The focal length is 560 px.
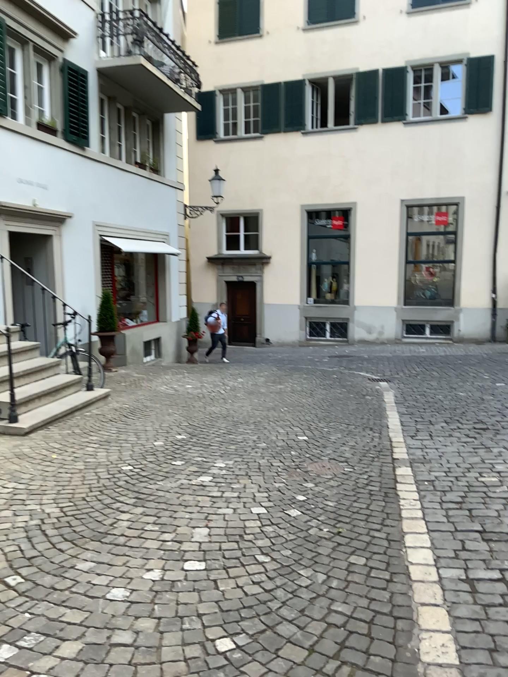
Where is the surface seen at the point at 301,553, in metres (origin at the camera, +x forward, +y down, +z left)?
(3.12, 1.20, -0.26)

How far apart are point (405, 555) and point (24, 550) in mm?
2106

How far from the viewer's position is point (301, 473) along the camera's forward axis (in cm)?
449

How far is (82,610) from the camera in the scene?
252 cm

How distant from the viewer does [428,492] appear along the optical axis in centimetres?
406

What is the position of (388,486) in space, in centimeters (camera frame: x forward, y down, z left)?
(419, 112, -100)

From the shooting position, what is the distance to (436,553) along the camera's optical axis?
311cm

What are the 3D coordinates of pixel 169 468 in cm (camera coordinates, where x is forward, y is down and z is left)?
(459, 107, 70)

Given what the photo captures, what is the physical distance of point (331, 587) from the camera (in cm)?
276

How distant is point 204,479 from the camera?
4.35m

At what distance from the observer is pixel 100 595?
265 centimetres

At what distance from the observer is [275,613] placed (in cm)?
253

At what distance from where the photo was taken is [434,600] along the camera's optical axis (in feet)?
8.63

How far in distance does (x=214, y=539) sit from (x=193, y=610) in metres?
0.74
